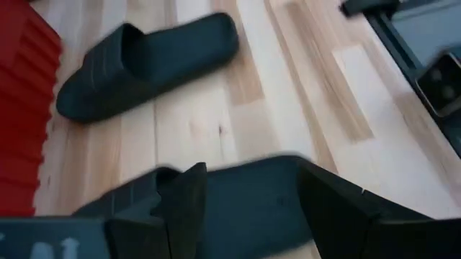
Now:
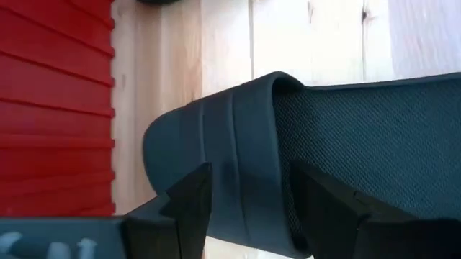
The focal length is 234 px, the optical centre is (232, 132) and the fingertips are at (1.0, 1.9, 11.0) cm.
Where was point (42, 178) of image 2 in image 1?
out of view
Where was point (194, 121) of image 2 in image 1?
[108, 205]
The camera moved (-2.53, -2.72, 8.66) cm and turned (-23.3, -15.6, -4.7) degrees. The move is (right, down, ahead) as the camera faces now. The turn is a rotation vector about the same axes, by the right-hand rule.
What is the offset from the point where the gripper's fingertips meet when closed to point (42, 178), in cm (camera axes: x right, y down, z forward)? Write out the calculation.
Match in image 1: out of view, so can't triangulate
Depth by eye ≈ 16.8 cm
Right of the camera ≈ -13.8 cm
Down from the camera ≈ 3.3 cm
Offset = (right, down, depth) - fingertips = (-13.8, 3.3, 16.8) - (1.0, 1.9, 11.0) = (-14.8, 1.4, 5.8) cm
If I closed now, would that point be between the fingertips? no
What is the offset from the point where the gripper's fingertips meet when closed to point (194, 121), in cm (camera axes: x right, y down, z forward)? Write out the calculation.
Match in image 1: (108, 205)
Lens distortion: small
With the camera's turn undone = (108, 205) rotated by (23.3, 15.6, 4.7) degrees = (183, 98)
Shift in y = 98 - 121 = -23 px
Pixels from centre = 98 - 132 = -34 px
Depth = (focal length * move down - pixels from centre * move ahead) / shift = (234 * (-2.72) - (-34) * 8.66) / (-23) = (-636.48 - (-294.44)) / (-23) = -342.04 / (-23) = 14.9 cm
Right of the camera = (x - centre x) * depth / focal length = (194 - 232) * 14.9 / 234 = -2.4 cm
Down from the camera = (y - centre y) * depth / focal length = (121 - 132) * 14.9 / 234 = -0.7 cm
Offset = (right, down, depth) - fingertips = (-2.4, -0.7, 14.9) - (1.0, 1.9, 11.0) = (-3.4, -2.6, 3.9) cm
If I closed now, would that point be between the fingertips? no
